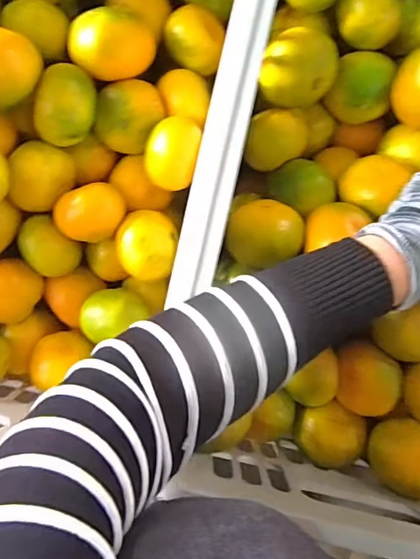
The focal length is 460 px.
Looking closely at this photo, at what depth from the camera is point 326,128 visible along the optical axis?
17.92 inches

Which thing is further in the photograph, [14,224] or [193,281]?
[14,224]

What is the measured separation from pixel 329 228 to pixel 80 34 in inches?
10.53

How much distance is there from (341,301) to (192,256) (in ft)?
0.341

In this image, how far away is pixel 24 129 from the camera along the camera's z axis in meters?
0.417

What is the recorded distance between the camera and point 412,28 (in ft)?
1.356

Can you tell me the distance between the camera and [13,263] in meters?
0.419

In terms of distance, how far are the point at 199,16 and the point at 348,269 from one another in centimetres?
28.5

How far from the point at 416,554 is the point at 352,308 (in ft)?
0.575

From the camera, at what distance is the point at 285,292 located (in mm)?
297

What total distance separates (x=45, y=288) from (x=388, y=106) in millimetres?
371

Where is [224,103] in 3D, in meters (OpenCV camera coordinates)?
(0.010, -0.126, 0.317)

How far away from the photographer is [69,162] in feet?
1.353

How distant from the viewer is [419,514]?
1.261ft

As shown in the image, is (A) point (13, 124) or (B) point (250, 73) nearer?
(B) point (250, 73)

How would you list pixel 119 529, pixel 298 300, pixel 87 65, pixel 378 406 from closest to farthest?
pixel 119 529 < pixel 298 300 < pixel 87 65 < pixel 378 406

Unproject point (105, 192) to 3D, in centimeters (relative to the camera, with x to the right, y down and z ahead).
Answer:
(-9.4, -7.8, 39.6)

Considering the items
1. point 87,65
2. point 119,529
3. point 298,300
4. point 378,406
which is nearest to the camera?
point 119,529

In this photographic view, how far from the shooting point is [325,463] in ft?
1.392

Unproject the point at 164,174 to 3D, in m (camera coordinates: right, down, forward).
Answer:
(-0.040, -0.091, 0.385)

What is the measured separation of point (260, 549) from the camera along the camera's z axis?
7.09 inches

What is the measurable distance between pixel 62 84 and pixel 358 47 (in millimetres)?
265

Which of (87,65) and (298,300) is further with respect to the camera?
(87,65)
